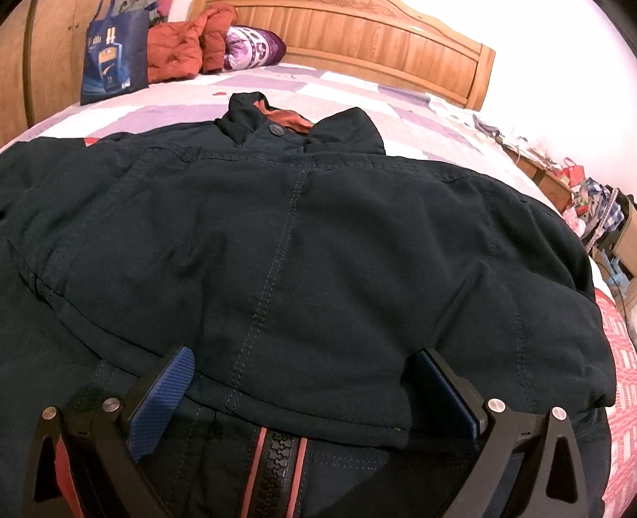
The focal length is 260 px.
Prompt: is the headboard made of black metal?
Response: no, it looks like wood

Prompt: Tell me the distance from the viewpoint to pixel 315,142.
Response: approximately 10.0 inches

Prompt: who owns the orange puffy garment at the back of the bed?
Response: can't tell from the photo

Prompt: Pick the nearer of pixel 508,359 and pixel 351,67.
Response: pixel 508,359

Prompt: Between the dark jacket at 298,250 and pixel 508,130, which is at greater depth?
Response: pixel 508,130

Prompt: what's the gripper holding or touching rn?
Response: It doesn't look like it's gripping anything; the jaws are open over the dark jacket, and I can't tell if they're touching it.

